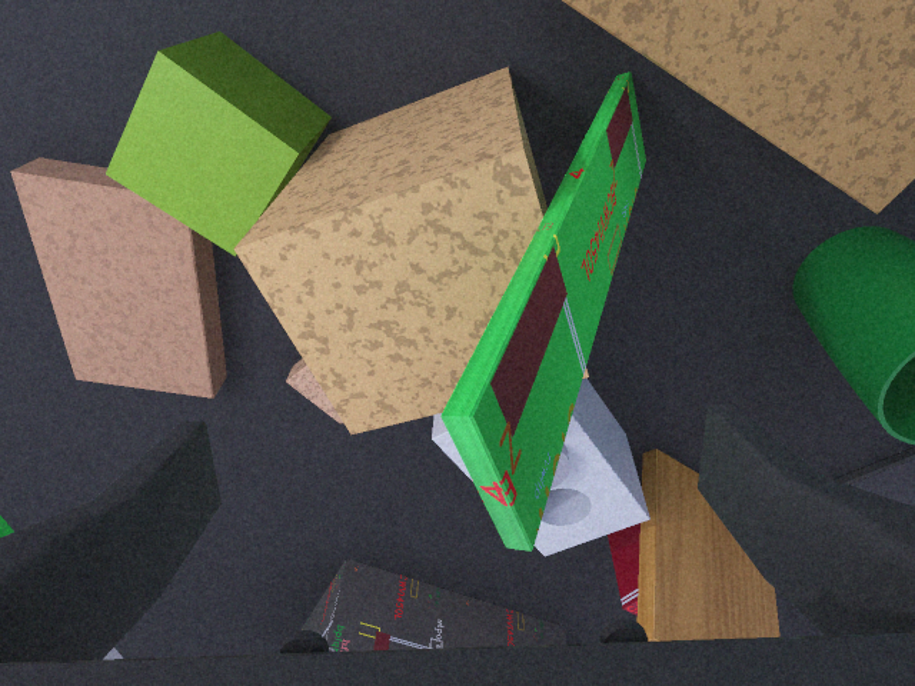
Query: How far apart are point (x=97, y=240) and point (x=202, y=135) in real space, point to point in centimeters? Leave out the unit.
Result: 10.9
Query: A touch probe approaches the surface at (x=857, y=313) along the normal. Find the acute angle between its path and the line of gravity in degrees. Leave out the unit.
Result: 87
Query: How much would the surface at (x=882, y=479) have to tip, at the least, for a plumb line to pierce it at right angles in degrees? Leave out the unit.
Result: 1
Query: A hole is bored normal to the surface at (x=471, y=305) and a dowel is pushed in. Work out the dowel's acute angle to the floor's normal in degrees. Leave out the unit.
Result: 0
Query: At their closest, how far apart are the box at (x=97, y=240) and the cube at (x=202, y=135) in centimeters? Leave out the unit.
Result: 1.1
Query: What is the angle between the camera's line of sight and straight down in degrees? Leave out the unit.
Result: 35
